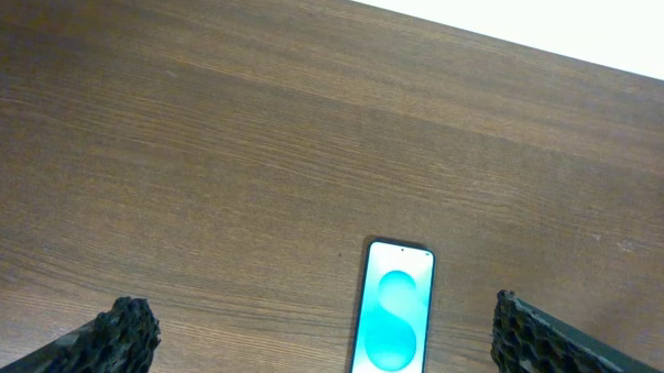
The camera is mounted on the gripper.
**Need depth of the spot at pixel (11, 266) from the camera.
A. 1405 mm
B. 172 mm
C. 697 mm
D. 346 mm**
D

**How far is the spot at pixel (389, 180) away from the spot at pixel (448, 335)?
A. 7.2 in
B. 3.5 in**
A

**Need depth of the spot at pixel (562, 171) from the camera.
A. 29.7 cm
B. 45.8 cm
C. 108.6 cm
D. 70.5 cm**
B

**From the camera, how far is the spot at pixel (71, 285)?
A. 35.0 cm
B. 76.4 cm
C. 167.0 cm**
A

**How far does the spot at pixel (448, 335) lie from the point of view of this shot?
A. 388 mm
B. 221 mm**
A

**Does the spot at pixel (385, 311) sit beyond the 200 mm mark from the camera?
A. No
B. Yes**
B

